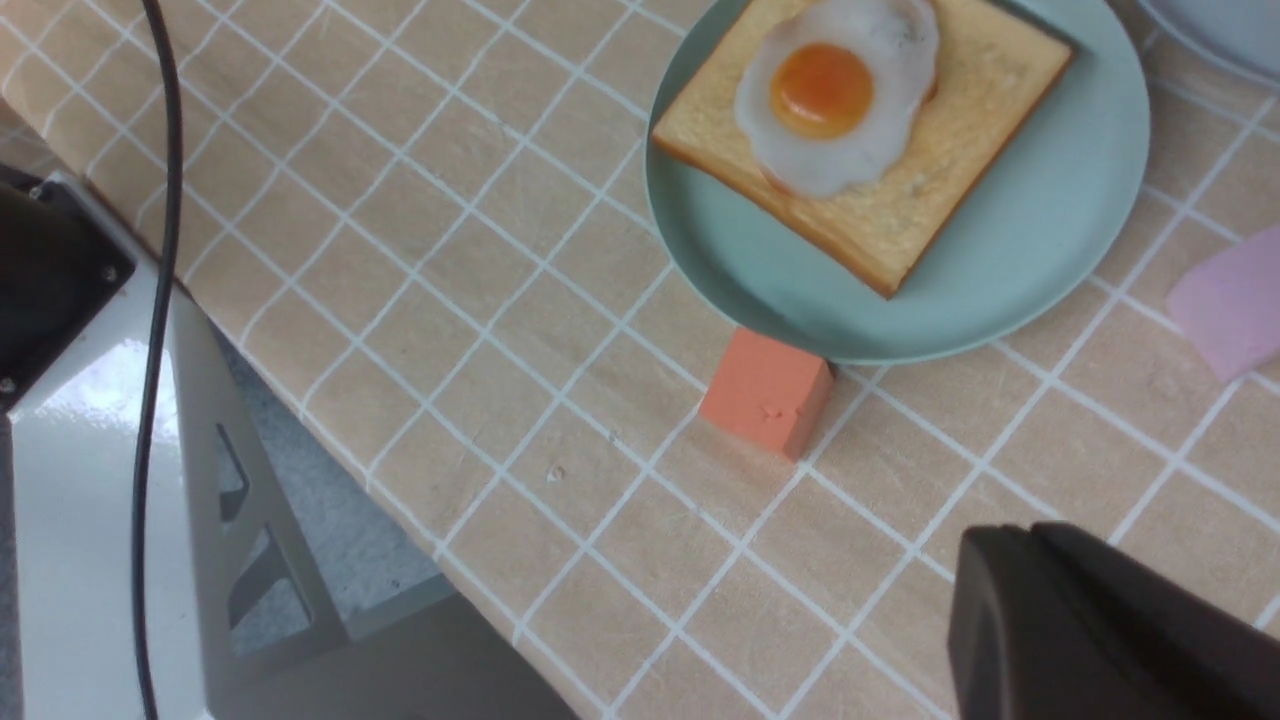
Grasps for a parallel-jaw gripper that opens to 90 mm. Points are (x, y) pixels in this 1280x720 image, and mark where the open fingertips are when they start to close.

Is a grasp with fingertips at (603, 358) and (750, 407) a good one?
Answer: No

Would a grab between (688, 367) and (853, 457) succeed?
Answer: Yes

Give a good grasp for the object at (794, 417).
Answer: [[705, 374], [841, 434]]

